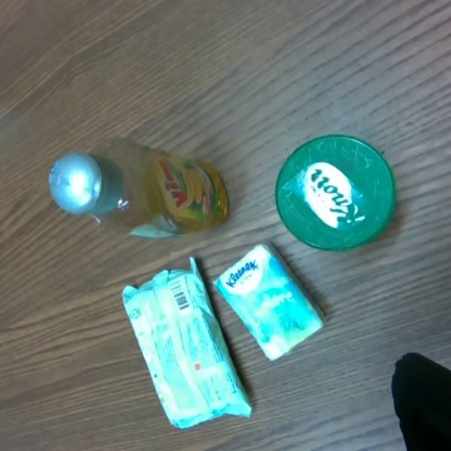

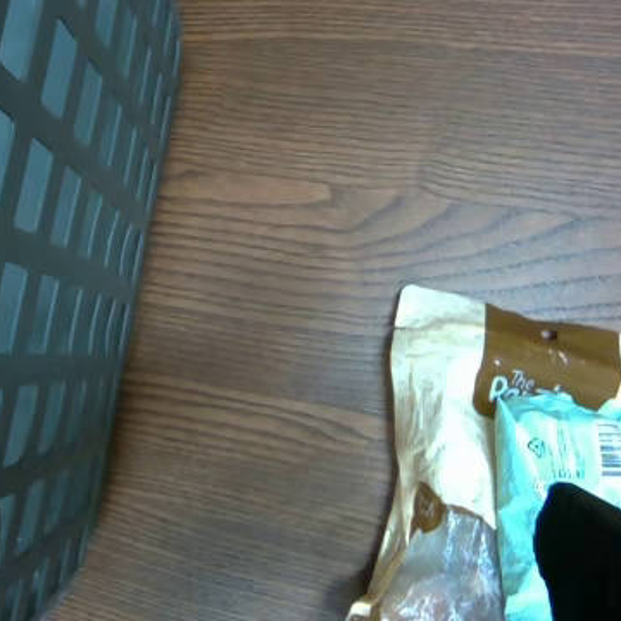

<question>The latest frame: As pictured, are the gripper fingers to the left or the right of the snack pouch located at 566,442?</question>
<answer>Left</answer>
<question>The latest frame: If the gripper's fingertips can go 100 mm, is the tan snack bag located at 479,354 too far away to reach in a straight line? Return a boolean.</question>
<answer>True</answer>
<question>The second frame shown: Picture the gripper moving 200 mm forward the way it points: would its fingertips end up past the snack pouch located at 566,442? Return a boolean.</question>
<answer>True</answer>
